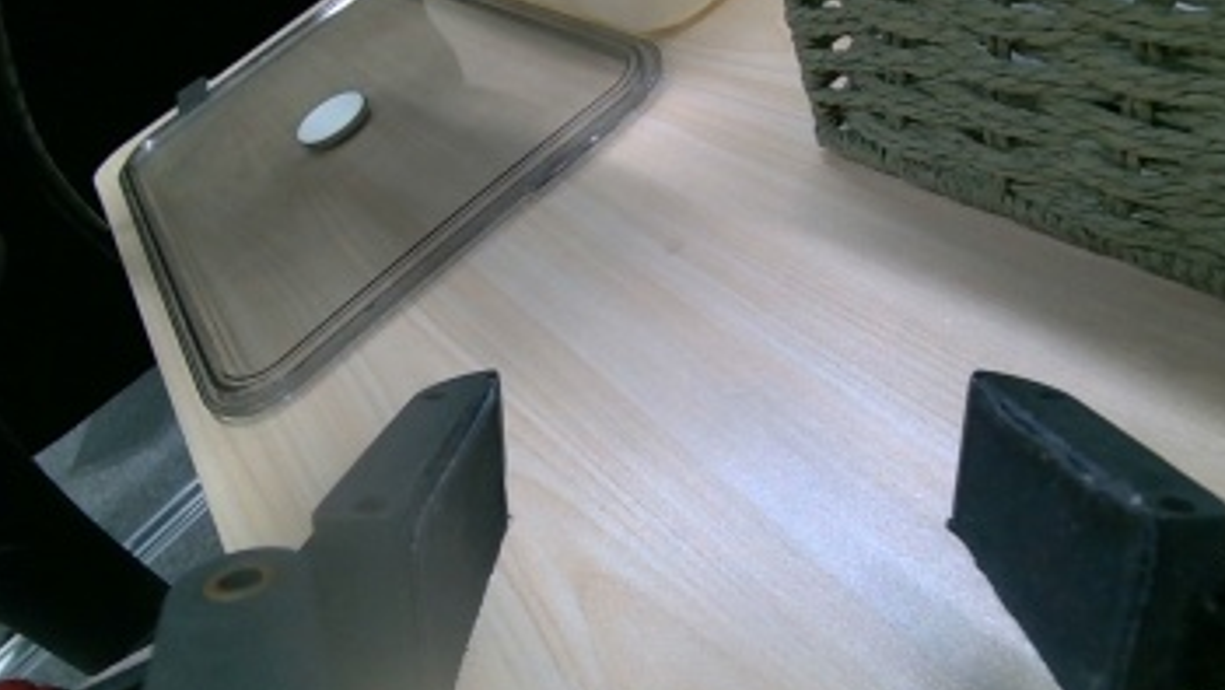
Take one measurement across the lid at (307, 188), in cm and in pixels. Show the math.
Physical size ≈ 20.1 cm
Edges: (169, 302), (526, 8)
Size in pixels = √((526 − 169)² + (302 − 8)²) = 462 px
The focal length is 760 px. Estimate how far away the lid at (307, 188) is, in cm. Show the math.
Depth = focal length × physical size / size in pixels = 760 × 20.1 / 462 = 33.1 cm
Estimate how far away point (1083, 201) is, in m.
0.16
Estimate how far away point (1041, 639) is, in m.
0.08
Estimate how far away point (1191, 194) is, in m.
0.14
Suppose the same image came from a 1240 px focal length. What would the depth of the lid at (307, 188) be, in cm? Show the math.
Depth = focal length × physical size / size in pixels = 1240 × 20.1 / 462 = 53.9 cm
